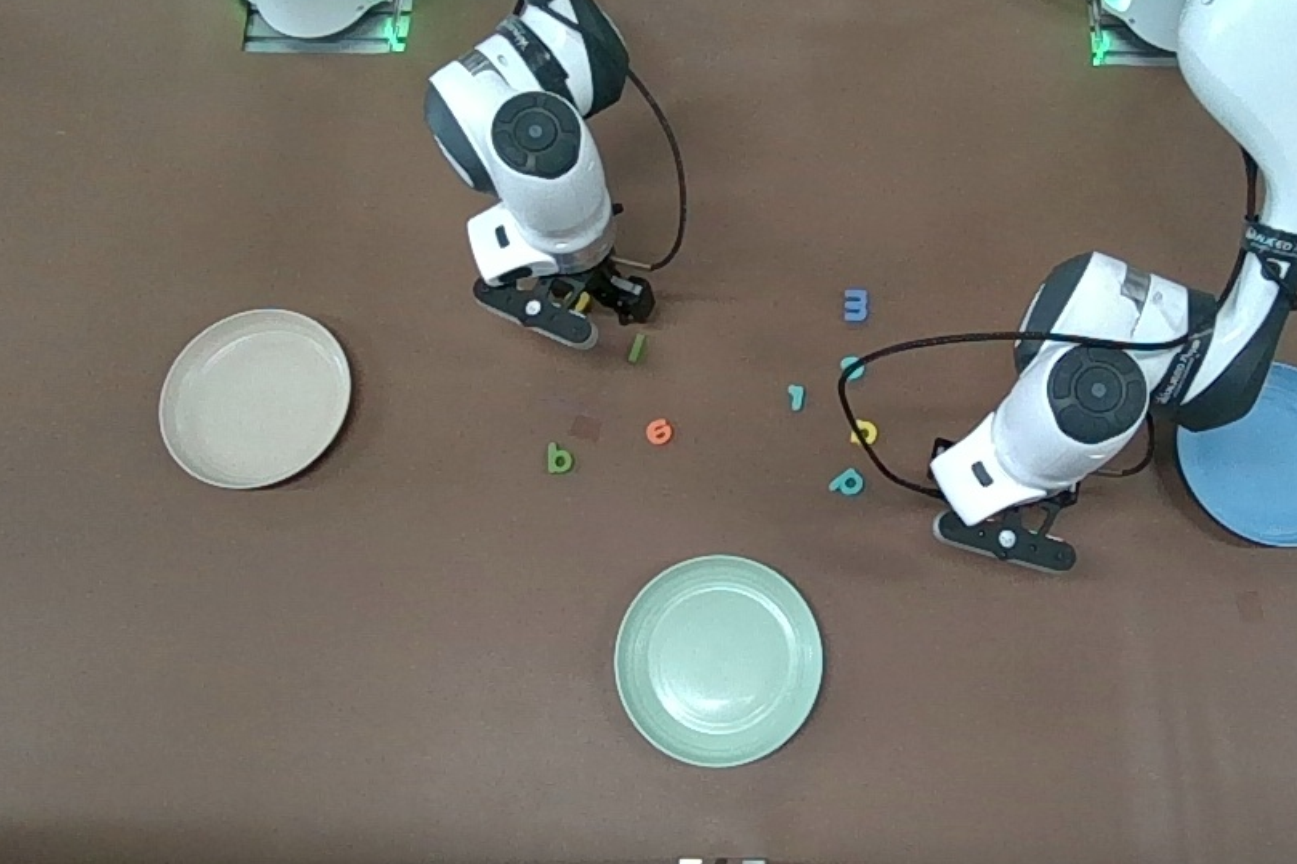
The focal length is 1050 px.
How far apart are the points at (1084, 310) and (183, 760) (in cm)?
91.3
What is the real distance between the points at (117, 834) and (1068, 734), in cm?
90.1
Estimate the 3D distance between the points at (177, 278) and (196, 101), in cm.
22.9
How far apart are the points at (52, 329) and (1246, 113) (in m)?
1.183
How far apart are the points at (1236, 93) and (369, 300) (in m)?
0.878
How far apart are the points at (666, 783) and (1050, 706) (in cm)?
38.0
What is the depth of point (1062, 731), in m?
1.008
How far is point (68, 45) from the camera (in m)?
1.264
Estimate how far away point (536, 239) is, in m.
0.909
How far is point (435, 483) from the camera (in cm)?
108.9
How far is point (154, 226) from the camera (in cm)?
119.3
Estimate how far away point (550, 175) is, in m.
0.809
